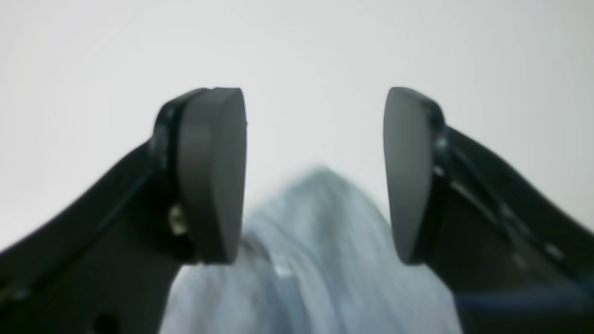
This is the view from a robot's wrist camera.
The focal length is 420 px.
[request] What distance is the T-shirt near (x=313, y=292) from the camera at in cm?
[reply] 26.3 centimetres.
[request] How much deeper does the surface at (x=379, y=330) sit in the image than the surface at (x=190, y=196) in cm?
[reply] 17.0 centimetres.
[request] Please tell me the depth of the surface at (x=385, y=33) as seen from the camera. Give it in cm.
[reply] 32.5 centimetres.
